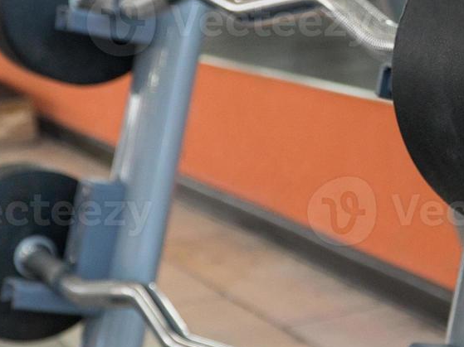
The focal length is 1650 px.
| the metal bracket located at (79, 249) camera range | 2.18 metres |
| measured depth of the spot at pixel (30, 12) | 2.16 metres |
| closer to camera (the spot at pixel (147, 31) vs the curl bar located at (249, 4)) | the curl bar located at (249, 4) |
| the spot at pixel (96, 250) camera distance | 2.18 metres |
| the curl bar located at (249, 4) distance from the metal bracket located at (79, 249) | 0.56 metres |
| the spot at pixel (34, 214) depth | 2.27 metres |
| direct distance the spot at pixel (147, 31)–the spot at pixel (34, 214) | 0.32 metres |
